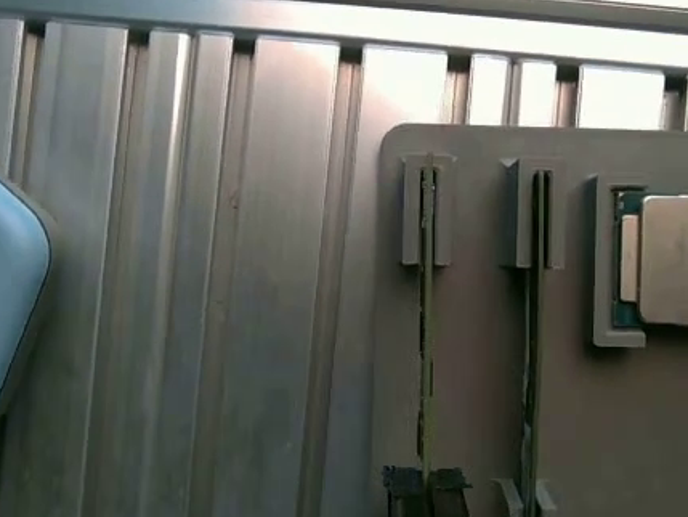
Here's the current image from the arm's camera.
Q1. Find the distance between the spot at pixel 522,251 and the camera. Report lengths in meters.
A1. 0.198 meters

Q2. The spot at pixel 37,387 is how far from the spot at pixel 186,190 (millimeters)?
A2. 91 millimeters

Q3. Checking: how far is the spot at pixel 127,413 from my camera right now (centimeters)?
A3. 24.0 centimeters

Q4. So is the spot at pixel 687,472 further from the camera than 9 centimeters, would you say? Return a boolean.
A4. true

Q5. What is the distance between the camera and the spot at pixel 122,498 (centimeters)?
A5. 24.0 centimeters

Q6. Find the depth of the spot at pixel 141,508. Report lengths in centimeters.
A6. 23.9 centimeters

